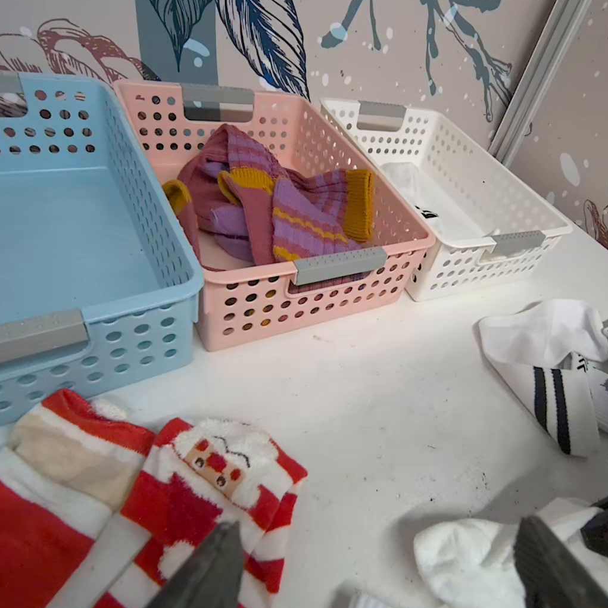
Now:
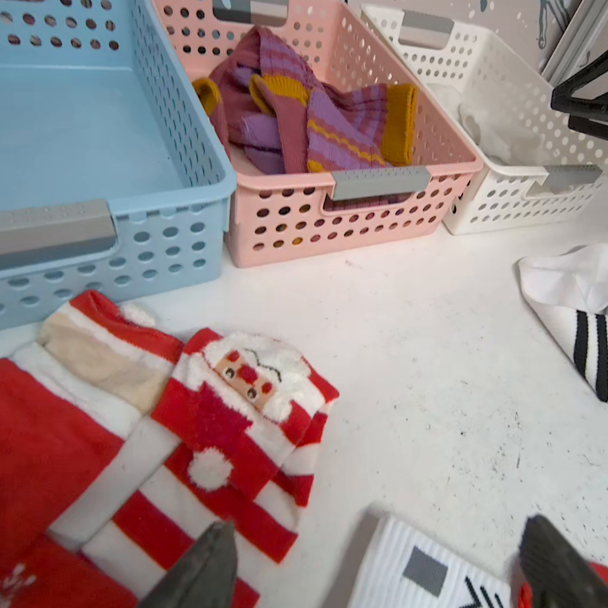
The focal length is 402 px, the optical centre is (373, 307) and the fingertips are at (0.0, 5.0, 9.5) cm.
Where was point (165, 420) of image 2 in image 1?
[135, 515]
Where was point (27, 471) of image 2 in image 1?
out of view
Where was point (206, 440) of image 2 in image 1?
[177, 533]
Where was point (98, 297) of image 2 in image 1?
[70, 395]
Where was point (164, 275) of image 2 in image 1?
[136, 367]
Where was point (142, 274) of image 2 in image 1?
[114, 369]
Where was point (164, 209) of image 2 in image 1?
[135, 311]
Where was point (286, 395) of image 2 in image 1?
[254, 480]
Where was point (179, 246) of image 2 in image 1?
[150, 340]
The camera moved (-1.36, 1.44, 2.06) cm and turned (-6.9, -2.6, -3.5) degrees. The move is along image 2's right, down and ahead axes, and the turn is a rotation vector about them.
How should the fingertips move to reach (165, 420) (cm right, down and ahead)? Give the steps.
Same point in image 1: (135, 515)
Lens distortion: small, but non-square pixels can throw off triangulation
Depth by eye ≈ 21.2 cm
Right of the camera ≈ -11.0 cm
Down from the camera ≈ 5.6 cm
From the fingertips = (right, down, depth) - fingertips = (-11.0, 5.6, 21.2) - (0.0, 5.0, 9.5) = (-11.0, 0.6, 11.7) cm
Would the fingertips close on that exact spot? no
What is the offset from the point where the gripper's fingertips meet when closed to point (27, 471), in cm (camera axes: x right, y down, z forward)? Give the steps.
Same point in image 1: out of view, so can't triangulate
Depth by eye ≈ 18.5 cm
Right of the camera ≈ -16.0 cm
Down from the camera ≈ 7.1 cm
From the fingertips = (right, down, depth) - fingertips = (-16.0, 7.1, 18.5) - (0.0, 5.0, 9.5) = (-16.0, 2.1, 9.0) cm
Would the fingertips close on that exact spot? no
